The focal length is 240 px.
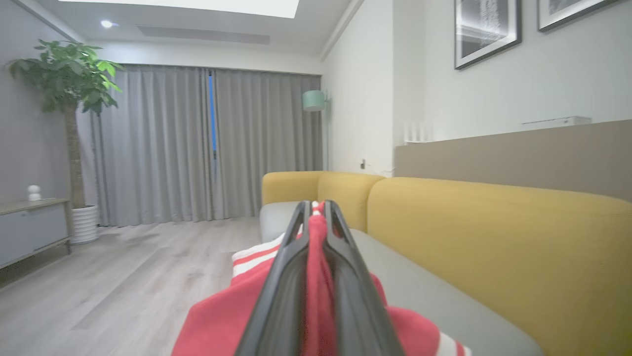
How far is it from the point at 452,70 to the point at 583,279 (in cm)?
144.9

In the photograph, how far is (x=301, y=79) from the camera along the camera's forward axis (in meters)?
3.453

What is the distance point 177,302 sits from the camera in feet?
4.340

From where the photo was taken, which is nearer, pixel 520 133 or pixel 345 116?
pixel 520 133

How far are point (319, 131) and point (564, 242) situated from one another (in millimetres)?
3224

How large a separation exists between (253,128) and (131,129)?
1.498 meters

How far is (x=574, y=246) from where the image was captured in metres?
0.533

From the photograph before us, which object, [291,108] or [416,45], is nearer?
[416,45]

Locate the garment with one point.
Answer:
(222, 317)

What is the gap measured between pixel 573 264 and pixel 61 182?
12.060 feet

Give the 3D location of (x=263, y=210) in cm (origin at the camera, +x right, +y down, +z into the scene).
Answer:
(-49.8, 20.5, 230.9)

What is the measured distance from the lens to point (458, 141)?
4.021ft

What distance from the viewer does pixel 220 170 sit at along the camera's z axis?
325.9 centimetres

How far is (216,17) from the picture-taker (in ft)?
8.242

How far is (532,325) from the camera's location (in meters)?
0.601

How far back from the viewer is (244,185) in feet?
11.052

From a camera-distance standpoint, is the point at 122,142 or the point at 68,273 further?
the point at 122,142

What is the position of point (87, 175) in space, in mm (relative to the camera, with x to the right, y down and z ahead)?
(-2715, -156, 2765)
